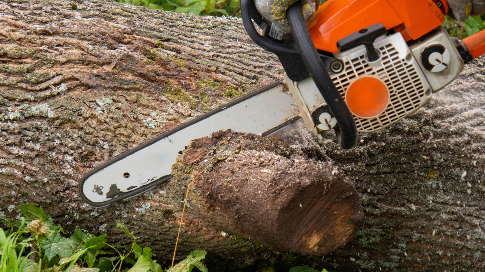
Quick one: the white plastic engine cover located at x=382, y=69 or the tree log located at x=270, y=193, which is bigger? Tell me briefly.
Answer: The tree log, by longest dimension.
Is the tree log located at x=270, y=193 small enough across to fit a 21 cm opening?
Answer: yep
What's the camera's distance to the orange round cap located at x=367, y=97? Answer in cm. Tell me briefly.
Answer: Roughly 56.6 cm.
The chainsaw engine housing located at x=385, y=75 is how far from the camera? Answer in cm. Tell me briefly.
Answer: About 55.9 cm from the camera.
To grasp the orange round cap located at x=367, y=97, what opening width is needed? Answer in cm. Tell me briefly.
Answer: Around 6.9 cm across.
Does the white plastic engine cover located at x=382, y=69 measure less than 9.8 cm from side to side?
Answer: nope
